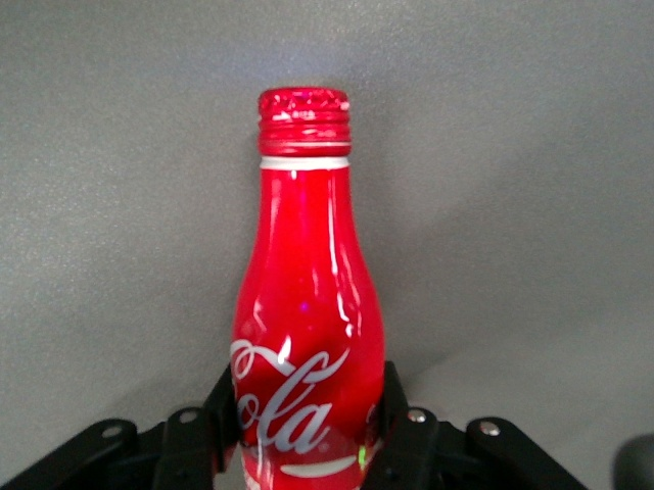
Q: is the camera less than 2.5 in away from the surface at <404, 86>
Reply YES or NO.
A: NO.
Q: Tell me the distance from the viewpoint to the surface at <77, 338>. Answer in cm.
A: Roughly 15.2 cm.
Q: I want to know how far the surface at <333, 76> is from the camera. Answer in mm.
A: Roughly 141 mm.
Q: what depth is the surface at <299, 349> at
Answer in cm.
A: Roughly 10.7 cm.
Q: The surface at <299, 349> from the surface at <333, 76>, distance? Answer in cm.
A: Roughly 9.6 cm.
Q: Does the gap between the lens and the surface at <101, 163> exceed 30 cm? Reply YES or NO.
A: NO.
